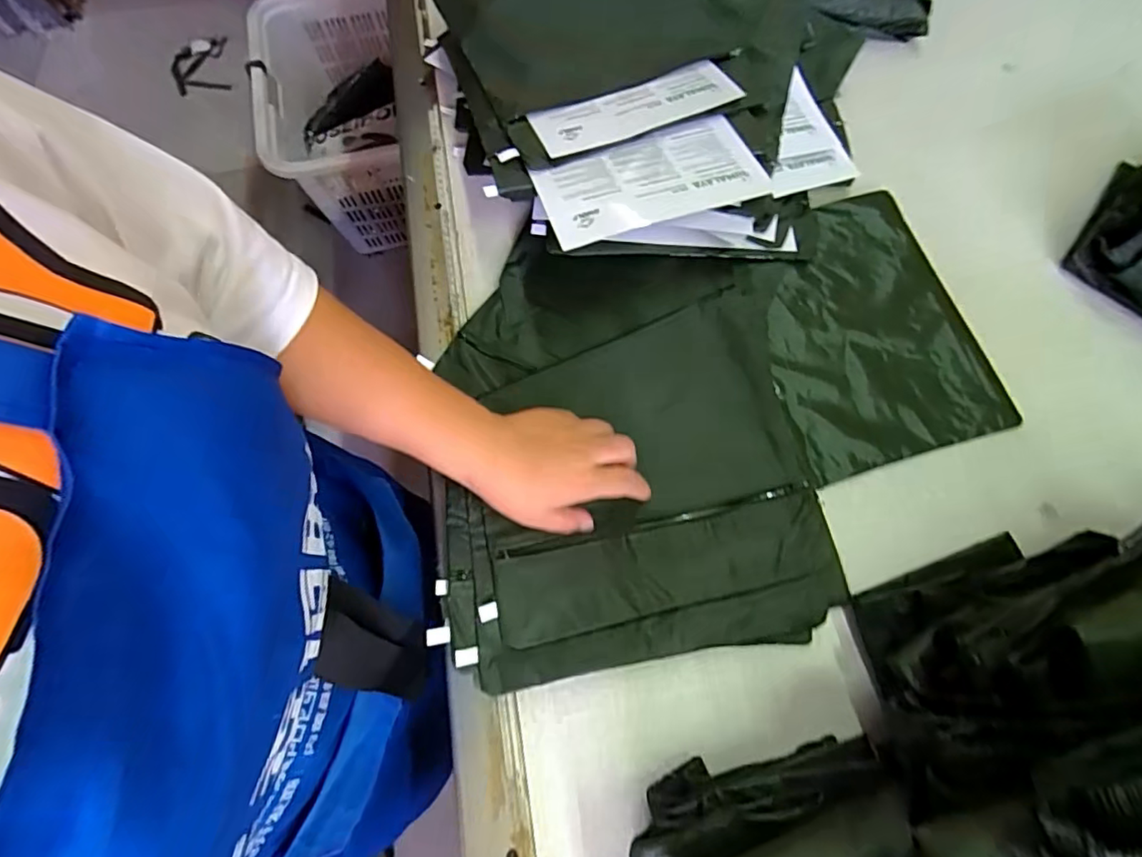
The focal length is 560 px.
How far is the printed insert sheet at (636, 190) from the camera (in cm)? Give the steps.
Edges: (543, 209), (751, 152)
Actual size ≈ 19.9 cm
Size in the image = √((751 - 543)² + (209 - 152)²) = 216 px
Distance from the camera = focal length · actual size / size in the image = 560 · 19.9 / 216 = 51.6 cm
